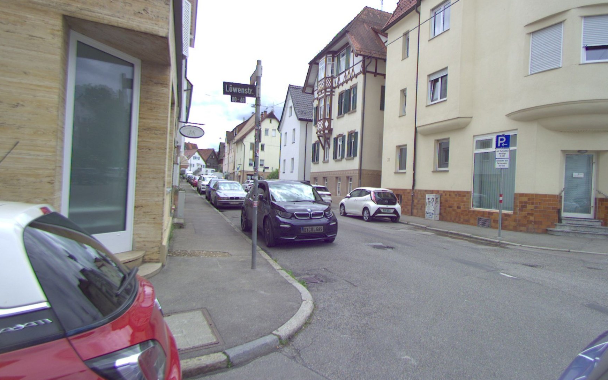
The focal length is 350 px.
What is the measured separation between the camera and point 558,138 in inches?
441

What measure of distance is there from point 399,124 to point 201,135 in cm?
1055

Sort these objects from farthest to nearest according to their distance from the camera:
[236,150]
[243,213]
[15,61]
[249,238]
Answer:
[236,150], [243,213], [249,238], [15,61]

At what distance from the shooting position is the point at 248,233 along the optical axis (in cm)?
1032

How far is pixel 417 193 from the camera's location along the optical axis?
17.2 meters

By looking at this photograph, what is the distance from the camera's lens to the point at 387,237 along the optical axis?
31.9 ft

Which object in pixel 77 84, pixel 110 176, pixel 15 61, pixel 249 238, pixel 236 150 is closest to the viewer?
pixel 15 61

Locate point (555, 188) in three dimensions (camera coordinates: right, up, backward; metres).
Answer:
(8.31, 0.06, -11.22)

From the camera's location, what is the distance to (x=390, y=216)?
15382mm

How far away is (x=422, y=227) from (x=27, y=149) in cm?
1246

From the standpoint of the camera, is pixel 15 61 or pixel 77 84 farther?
pixel 77 84

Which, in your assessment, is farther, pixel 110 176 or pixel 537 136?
pixel 537 136

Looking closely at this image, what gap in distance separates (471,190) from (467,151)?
158 cm

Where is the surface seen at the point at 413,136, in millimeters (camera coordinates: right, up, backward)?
(5669, 2661, -17758)

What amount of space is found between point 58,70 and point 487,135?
13.8 metres

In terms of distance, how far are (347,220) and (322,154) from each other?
15345 mm

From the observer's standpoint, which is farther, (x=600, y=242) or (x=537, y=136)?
(x=537, y=136)

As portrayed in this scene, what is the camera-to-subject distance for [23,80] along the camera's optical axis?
3901 millimetres

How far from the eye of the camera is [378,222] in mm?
14561

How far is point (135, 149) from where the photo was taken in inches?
214

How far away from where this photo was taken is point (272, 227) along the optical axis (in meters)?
8.14

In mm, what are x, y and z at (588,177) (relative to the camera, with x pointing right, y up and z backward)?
(9493, 386, -11304)

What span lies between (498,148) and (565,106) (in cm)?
223
